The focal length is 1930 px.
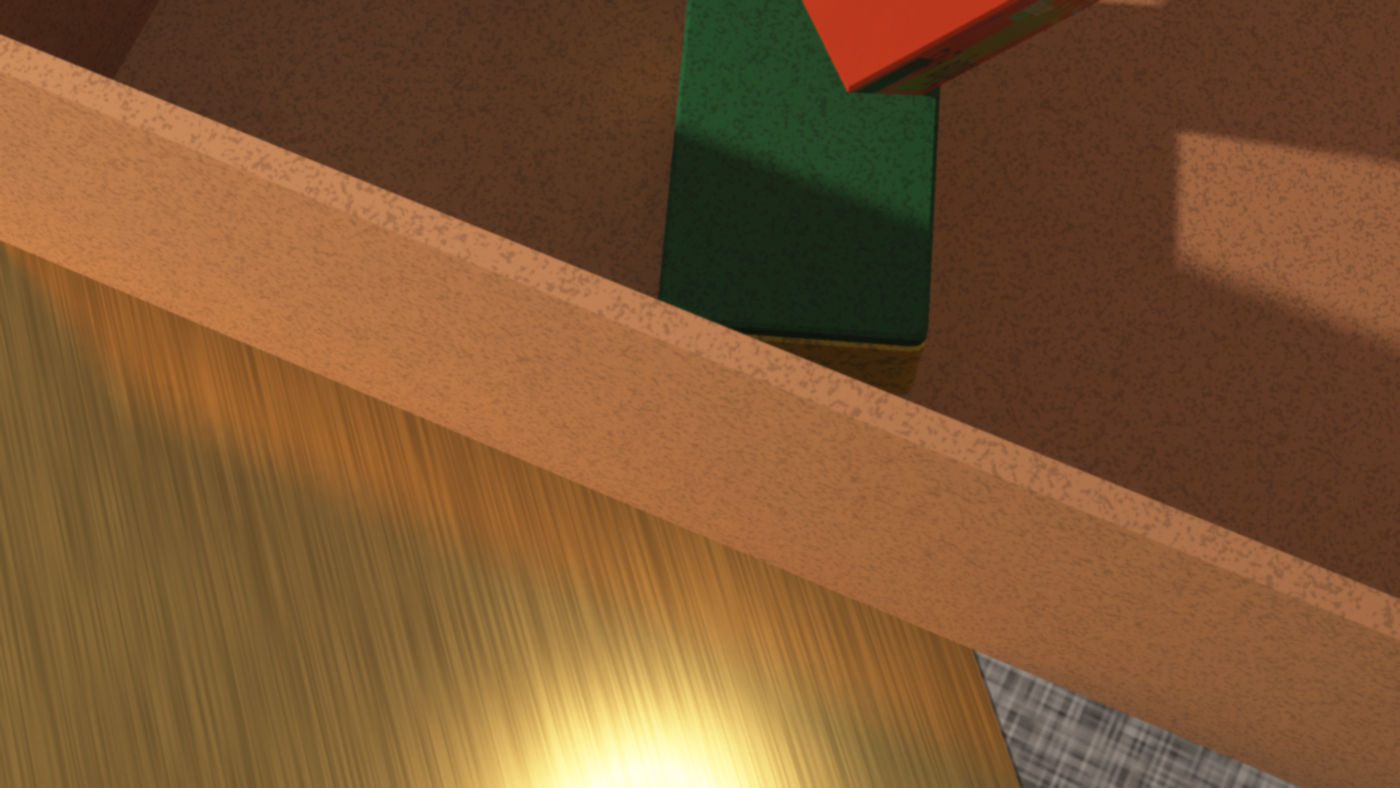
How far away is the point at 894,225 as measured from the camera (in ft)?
1.350

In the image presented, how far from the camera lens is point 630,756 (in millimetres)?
417

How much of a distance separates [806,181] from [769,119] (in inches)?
0.66

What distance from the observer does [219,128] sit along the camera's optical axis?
0.334m

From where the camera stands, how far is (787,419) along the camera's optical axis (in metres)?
0.331

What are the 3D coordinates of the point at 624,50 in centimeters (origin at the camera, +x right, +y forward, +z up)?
(-1.8, 46.9, 8.4)

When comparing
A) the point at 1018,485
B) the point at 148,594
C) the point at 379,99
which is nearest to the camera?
the point at 1018,485

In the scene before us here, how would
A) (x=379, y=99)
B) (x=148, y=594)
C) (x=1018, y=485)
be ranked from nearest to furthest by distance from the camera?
(x=1018, y=485) < (x=148, y=594) < (x=379, y=99)

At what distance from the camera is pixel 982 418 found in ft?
1.436

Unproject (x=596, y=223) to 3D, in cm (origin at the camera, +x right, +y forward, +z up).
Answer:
(-2.4, 45.5, 4.0)

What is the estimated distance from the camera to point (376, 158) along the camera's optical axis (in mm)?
461

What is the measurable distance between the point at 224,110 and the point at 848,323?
0.167 metres

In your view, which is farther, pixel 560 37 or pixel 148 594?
pixel 560 37

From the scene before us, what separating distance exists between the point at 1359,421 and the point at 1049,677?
0.308ft

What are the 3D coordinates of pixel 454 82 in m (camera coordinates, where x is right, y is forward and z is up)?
(-0.060, 0.467, 0.076)

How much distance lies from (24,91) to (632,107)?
16.1cm

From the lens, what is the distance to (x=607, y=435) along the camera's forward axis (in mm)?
389

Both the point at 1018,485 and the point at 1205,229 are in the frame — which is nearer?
the point at 1018,485

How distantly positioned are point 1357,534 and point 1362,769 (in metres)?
0.066

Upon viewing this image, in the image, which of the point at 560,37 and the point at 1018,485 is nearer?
the point at 1018,485

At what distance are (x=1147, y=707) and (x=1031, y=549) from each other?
0.085 m

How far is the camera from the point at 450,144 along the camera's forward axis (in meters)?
0.462

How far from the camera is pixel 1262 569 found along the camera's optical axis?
306 millimetres
